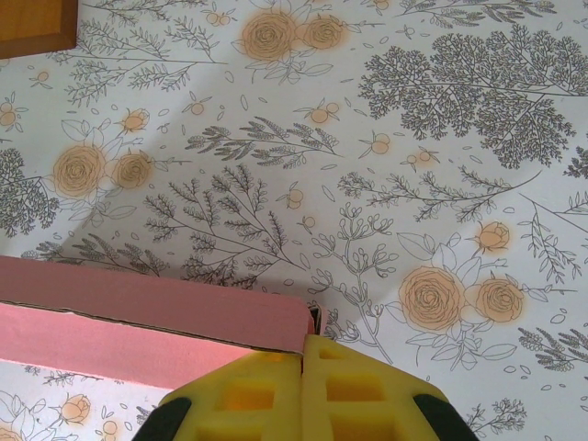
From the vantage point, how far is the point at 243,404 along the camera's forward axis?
7.3 centimetres

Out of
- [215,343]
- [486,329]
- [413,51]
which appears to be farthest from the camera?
[413,51]

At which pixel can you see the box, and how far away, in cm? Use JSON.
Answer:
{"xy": [148, 304], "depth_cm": 9.0}

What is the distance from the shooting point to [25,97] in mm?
278

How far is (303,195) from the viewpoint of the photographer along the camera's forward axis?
0.796 ft

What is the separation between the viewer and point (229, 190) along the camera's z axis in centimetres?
24.8

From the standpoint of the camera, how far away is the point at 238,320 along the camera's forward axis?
87 millimetres

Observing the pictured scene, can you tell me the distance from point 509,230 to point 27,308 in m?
0.25

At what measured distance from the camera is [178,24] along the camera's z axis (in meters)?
0.28

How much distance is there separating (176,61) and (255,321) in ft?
0.82

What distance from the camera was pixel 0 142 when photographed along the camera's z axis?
272 mm

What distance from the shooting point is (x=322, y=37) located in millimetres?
266

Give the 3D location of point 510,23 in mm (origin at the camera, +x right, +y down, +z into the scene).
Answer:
(154, -142, 255)

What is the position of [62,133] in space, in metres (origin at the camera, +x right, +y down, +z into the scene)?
(-0.178, -0.065, 0.269)

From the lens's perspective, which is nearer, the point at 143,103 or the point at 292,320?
the point at 292,320

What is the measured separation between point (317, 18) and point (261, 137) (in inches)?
4.07

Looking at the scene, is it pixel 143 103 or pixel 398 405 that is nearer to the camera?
pixel 398 405

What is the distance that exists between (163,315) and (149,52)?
0.26 metres
